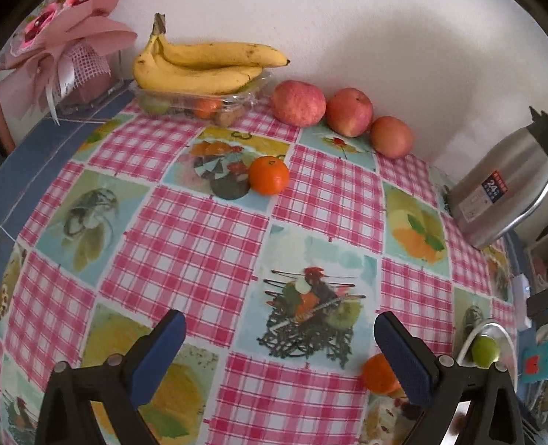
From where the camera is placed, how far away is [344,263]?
0.661ft

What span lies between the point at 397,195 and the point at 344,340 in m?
0.20

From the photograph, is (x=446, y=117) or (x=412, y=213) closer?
(x=412, y=213)

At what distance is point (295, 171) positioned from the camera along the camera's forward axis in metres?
0.25

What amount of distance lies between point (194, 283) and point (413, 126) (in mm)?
407

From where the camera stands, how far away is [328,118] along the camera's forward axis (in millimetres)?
312

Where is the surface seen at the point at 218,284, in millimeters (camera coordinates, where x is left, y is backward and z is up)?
(44, -169, -48)

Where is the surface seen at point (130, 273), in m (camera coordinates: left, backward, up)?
(0.119, -0.157, -0.039)

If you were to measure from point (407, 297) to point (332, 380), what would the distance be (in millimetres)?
115

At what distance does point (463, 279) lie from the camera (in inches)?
8.69

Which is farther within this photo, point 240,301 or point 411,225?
point 411,225

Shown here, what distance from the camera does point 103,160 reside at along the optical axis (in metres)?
0.21

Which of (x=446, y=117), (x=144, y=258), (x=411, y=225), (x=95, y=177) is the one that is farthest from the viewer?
(x=446, y=117)

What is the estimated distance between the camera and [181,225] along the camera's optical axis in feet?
0.62

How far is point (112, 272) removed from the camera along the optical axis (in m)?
0.15

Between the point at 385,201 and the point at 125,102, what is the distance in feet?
1.42

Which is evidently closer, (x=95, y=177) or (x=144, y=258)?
(x=144, y=258)

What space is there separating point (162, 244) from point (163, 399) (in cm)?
12.6

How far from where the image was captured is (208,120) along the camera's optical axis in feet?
0.89

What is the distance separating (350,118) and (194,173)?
0.22 m

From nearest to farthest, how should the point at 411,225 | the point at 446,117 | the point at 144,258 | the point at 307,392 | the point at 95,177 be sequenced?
the point at 307,392 < the point at 144,258 < the point at 95,177 < the point at 411,225 < the point at 446,117

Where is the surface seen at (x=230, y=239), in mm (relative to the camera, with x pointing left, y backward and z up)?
(38, -192, -14)

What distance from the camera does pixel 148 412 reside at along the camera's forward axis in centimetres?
10.2
